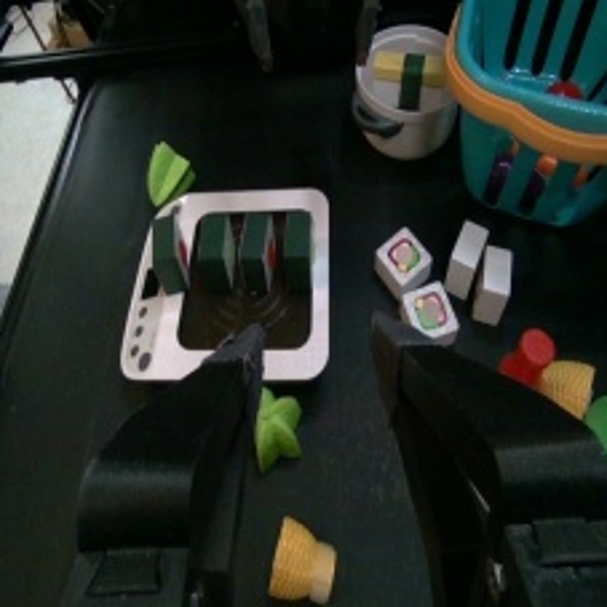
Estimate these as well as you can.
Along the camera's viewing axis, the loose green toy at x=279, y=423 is 0.31 m out.
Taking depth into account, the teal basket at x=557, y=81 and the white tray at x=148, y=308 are 0.49 m apart.
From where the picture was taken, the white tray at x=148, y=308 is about 0.37 m away.
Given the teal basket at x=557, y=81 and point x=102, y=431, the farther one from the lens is the teal basket at x=557, y=81.
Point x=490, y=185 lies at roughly 0.39 m from the camera.
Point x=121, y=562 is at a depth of 0.07 m.
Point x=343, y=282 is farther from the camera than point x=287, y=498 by 0.08 m.
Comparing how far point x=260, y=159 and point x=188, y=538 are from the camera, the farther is point x=260, y=159.
